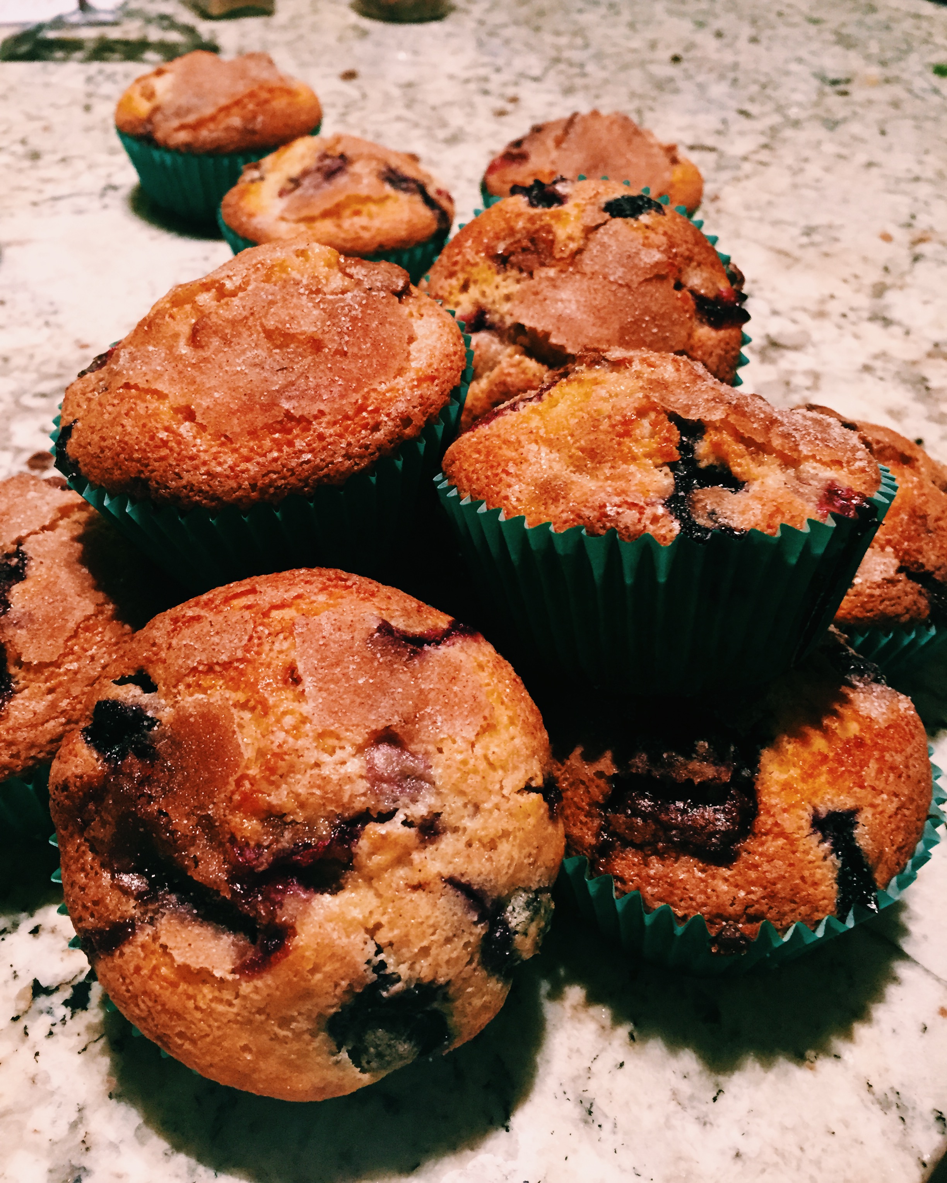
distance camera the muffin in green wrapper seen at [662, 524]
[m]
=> 0.176
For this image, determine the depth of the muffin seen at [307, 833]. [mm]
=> 159
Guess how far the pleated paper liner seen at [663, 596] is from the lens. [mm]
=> 181
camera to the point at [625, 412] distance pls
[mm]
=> 187
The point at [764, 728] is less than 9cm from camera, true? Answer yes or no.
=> no
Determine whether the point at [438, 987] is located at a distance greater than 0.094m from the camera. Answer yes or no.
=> yes
